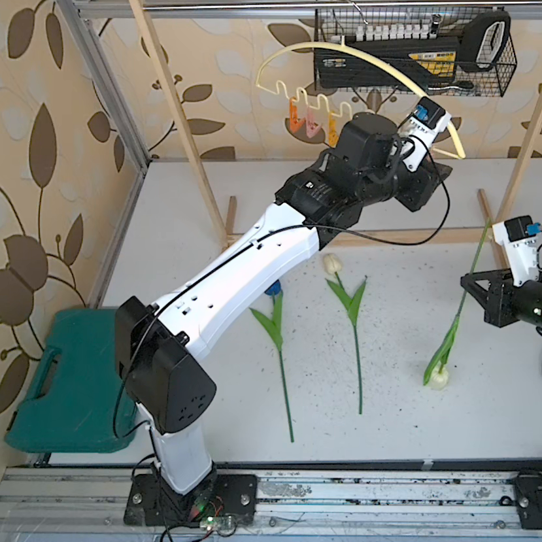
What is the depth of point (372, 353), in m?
0.919
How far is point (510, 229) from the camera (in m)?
0.660
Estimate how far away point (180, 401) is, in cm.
45.8
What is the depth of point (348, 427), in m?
0.838
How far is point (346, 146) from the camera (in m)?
0.556
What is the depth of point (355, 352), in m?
0.914
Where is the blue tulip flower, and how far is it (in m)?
(275, 326), 0.933 m
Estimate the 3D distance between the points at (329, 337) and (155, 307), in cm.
51.8
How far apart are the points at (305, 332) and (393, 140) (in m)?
0.515
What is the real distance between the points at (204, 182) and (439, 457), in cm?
63.3
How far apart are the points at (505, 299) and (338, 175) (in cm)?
28.2
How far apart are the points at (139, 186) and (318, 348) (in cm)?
65.1
